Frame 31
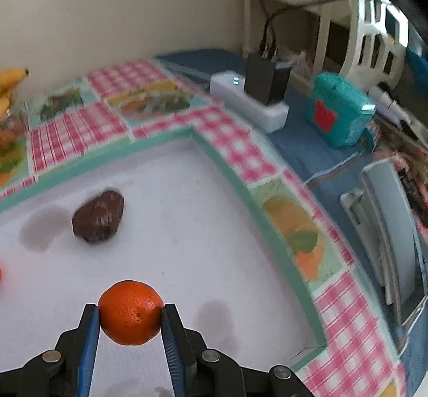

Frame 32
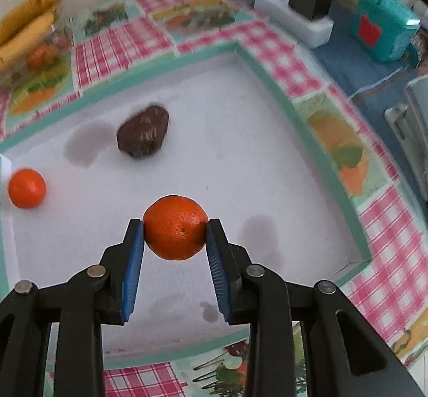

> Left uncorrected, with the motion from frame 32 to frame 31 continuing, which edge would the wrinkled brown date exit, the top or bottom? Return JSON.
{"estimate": "bottom"}
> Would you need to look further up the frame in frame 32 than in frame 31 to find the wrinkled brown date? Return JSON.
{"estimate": "yes"}
